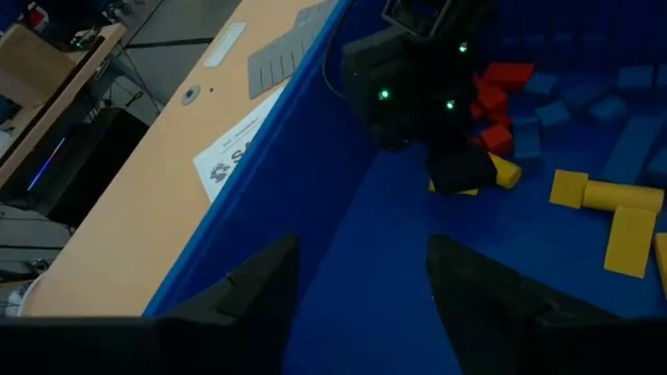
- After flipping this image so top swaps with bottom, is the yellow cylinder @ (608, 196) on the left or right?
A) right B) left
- A
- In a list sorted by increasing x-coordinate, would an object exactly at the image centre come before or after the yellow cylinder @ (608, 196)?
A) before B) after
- A
